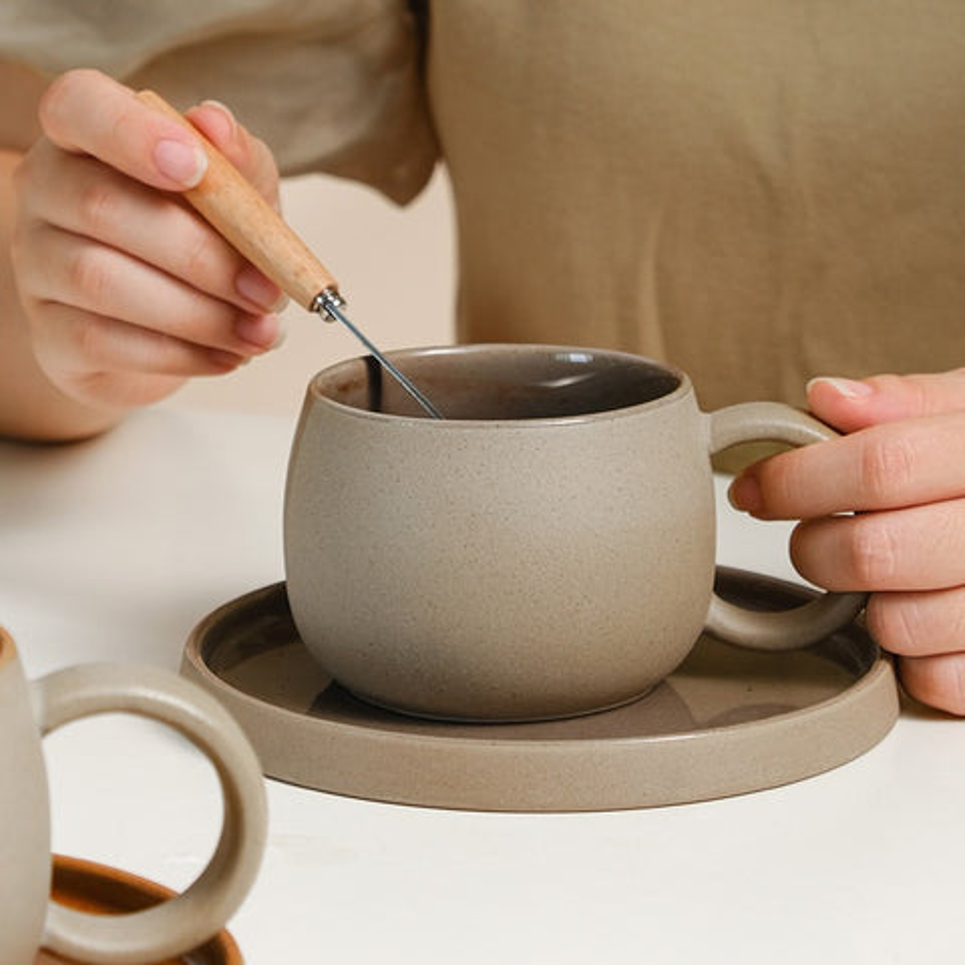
Need to know how long the ceramic saucer at (567, 756) is before moving on. Report lengths in metres. Leave out the unit. -> 0.151
What's the 3D distance the ceramic mug at (517, 531) to the ceramic saucer at (567, 756), in metres? Leave out the unit. -> 0.048
Say the depth of the ceramic mug at (517, 531). Report lengths in metres. Leave out the unit. -> 0.563
Along whichever side is longest, how long is the ceramic mug at (517, 531), in metres? Leave out the unit. -> 0.122
The mug rim at (503, 346) — real length, in metres? Leave out the unit. -> 0.084
